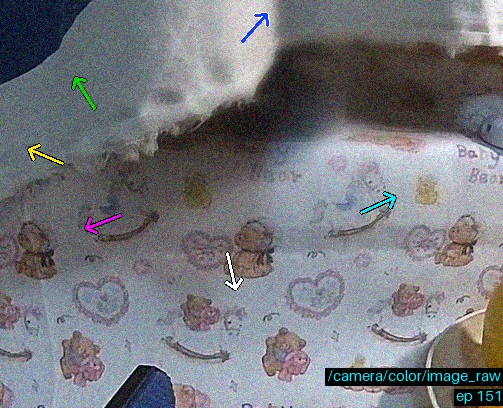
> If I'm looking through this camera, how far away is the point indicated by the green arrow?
15.2 centimetres
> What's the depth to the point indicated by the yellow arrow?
17.8 centimetres
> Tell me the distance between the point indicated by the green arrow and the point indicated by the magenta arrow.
12.0 centimetres
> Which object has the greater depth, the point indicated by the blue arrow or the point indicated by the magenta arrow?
the point indicated by the magenta arrow
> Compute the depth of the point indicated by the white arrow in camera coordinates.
27.2 centimetres
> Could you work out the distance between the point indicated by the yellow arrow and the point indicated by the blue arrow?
10.8 centimetres
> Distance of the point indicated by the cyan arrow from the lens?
26.1 centimetres
